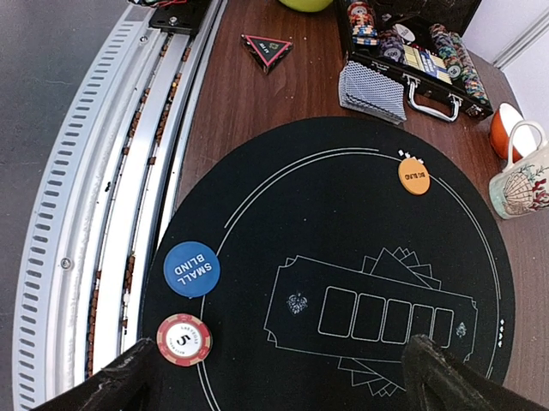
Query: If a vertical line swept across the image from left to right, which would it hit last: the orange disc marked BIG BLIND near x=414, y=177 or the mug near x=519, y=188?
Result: The mug
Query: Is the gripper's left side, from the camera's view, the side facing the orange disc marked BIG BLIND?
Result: No
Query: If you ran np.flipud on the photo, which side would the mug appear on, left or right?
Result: Right
